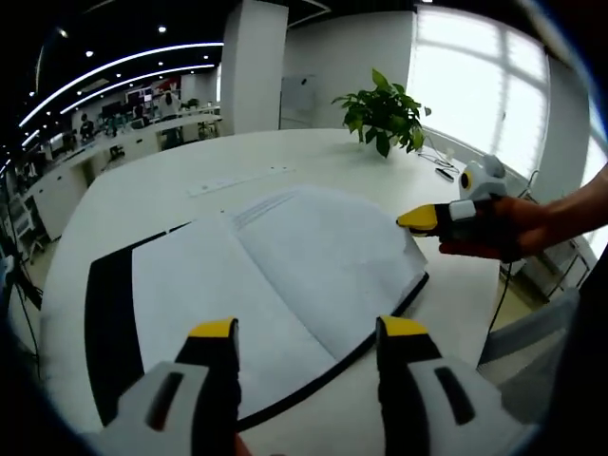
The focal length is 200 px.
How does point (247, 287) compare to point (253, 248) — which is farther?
point (253, 248)

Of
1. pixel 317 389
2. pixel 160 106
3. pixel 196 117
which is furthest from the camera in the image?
pixel 160 106

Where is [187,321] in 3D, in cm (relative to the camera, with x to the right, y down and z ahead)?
(-13.1, 10.3, 17.5)

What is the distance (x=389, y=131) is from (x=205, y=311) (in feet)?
2.588

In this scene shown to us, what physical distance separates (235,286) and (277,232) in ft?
0.369

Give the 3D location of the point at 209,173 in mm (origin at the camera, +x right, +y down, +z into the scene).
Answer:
(-274, -155, 503)

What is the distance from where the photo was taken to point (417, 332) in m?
0.080

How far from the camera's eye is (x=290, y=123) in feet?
10.758

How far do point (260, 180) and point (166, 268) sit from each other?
1.040ft

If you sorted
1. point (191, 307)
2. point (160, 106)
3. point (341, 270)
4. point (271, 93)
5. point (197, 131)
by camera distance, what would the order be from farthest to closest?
point (197, 131)
point (160, 106)
point (271, 93)
point (341, 270)
point (191, 307)

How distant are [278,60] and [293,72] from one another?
29.20 inches

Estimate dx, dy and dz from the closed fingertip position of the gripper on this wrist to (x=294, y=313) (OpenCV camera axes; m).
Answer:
(-0.017, 0.032, 0.083)

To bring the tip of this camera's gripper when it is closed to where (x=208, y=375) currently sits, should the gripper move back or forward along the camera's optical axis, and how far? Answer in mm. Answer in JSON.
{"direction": "back", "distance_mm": 66}

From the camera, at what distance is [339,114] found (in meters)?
2.524

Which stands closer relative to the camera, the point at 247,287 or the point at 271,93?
the point at 247,287

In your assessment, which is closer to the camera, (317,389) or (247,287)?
(317,389)

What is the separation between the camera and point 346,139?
3.391 feet

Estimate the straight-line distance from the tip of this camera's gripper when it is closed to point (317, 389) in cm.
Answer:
9.5

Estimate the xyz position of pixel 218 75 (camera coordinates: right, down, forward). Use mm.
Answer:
(-3146, -5425, 5052)

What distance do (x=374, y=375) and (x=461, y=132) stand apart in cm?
241.9

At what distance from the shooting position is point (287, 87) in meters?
2.899

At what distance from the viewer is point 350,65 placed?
80.36 inches

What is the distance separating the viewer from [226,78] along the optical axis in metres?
2.055

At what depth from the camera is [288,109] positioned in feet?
10.369

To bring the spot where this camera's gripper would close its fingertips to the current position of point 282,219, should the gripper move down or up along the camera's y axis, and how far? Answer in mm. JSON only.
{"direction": "up", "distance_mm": 72}

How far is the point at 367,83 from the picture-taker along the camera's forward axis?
6.636ft

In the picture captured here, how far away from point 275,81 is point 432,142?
2252 millimetres
